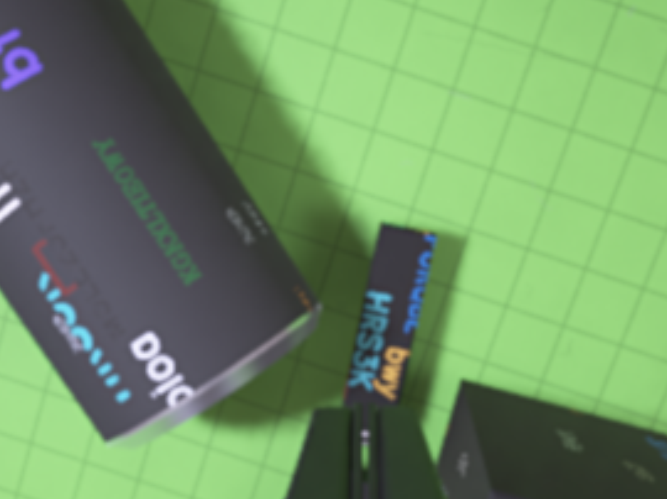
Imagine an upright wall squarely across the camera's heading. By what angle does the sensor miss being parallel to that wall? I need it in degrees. about 83°
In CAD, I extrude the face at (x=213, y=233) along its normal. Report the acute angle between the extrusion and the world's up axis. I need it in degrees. about 49°
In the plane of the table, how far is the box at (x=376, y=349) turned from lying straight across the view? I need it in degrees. about 79°
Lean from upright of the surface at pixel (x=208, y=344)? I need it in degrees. about 69°
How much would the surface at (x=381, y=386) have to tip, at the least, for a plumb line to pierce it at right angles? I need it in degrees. about 0°
